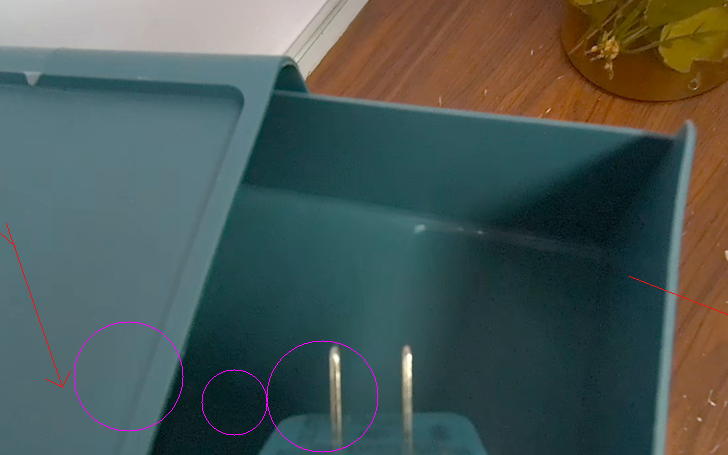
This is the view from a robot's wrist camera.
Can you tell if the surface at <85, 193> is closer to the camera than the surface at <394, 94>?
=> yes
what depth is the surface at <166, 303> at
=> about 10.6cm
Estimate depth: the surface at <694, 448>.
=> about 24.4cm
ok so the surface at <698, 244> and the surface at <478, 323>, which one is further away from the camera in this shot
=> the surface at <698, 244>
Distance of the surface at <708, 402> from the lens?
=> about 25.1cm
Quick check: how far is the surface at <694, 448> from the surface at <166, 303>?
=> about 29.7cm
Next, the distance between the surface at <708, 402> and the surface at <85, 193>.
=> about 32.7cm
